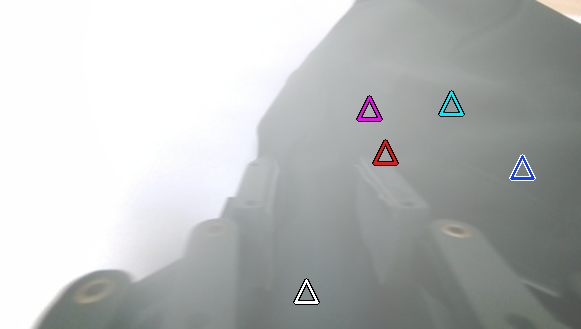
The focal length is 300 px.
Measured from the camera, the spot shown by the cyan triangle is 143 mm away.
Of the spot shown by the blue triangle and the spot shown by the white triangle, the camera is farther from the spot shown by the blue triangle.
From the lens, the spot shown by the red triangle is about 129 mm away.
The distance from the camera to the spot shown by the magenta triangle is 135 mm.
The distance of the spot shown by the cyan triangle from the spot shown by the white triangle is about 112 mm.
